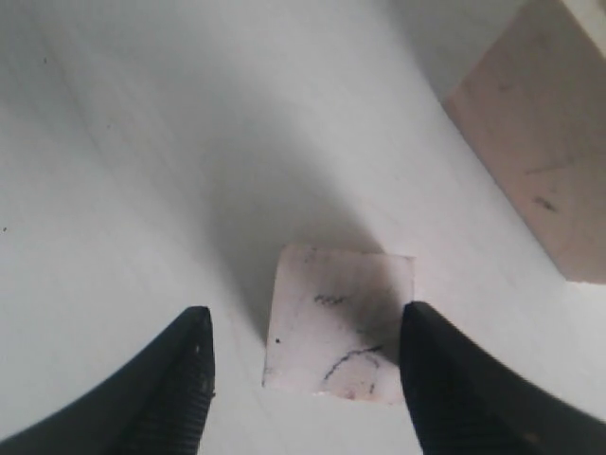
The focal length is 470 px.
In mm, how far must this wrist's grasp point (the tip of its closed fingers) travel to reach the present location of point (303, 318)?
13

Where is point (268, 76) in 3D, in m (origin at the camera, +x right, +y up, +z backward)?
(-0.013, 0.052, -0.185)

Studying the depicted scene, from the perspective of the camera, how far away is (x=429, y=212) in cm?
17.5

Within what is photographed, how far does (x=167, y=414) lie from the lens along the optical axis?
73 millimetres

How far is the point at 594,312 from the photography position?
0.551 ft

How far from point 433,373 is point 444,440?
12 mm

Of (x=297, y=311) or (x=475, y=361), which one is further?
(x=297, y=311)

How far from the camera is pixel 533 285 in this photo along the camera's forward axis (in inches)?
6.70

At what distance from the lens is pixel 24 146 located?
0.186 metres

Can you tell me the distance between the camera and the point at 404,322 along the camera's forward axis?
0.339ft

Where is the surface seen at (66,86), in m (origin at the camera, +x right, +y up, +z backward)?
(-0.094, 0.049, -0.188)

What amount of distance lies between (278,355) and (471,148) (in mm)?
105

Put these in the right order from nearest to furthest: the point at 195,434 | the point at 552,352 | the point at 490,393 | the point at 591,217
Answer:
the point at 490,393
the point at 195,434
the point at 591,217
the point at 552,352

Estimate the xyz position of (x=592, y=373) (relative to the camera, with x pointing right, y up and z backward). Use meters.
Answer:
(0.102, -0.058, -0.165)

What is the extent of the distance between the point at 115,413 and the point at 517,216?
0.492ft

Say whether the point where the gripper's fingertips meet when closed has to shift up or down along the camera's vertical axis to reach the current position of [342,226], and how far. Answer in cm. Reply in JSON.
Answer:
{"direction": "up", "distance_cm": 2.7}

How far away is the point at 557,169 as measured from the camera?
0.135 metres

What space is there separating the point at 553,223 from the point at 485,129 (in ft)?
0.124

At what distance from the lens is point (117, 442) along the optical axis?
64 mm

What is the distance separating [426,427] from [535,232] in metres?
0.102

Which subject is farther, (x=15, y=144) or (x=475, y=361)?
(x=15, y=144)

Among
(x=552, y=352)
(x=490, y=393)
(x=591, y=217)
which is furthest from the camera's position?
(x=552, y=352)

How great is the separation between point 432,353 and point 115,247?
0.130 m

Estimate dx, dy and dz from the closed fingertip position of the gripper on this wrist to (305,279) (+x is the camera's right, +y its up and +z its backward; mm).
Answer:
(-1, 13, -15)

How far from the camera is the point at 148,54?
0.188 m

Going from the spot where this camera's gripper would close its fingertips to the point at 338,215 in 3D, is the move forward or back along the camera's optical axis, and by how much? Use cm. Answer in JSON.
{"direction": "forward", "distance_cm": 5.7}
